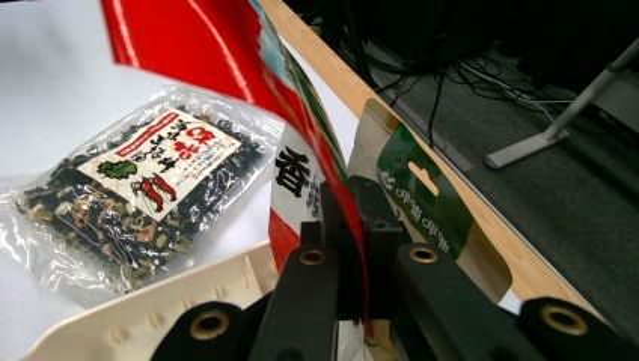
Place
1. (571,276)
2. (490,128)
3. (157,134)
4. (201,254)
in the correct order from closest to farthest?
(201,254)
(157,134)
(571,276)
(490,128)

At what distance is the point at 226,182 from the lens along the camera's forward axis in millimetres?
326

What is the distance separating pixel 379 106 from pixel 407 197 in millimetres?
57

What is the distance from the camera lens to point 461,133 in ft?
4.887

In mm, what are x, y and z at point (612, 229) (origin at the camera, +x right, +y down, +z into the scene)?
(1145, 191, 1268)

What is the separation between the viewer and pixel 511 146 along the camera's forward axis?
1.419m

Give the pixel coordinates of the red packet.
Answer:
(226, 68)

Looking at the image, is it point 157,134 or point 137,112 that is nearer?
point 157,134

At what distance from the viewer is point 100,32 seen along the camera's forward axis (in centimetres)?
47.4

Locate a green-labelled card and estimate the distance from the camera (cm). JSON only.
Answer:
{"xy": [418, 196], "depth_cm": 17.8}

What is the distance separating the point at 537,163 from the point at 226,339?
5.562 feet

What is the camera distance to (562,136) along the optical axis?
1.497 meters

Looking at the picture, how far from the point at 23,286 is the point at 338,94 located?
0.407 metres

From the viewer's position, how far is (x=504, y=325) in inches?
2.00

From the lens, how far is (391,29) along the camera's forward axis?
5.436ft

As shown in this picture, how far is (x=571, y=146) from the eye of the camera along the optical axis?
1.528m

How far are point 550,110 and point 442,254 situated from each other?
2.031 metres

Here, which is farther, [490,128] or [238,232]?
[490,128]

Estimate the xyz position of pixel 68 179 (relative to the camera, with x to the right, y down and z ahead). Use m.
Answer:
(-0.230, -0.001, 0.298)
